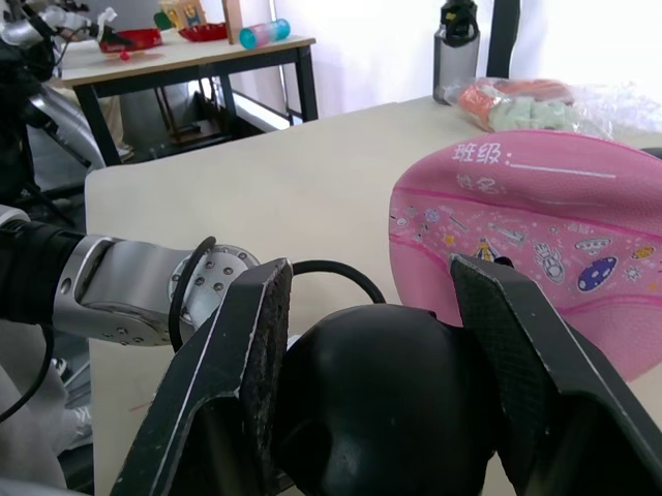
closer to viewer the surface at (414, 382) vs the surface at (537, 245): surface at (414, 382)
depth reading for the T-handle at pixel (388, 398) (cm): 6.6
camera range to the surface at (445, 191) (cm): 28.0
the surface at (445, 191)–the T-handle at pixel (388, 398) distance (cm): 23.3
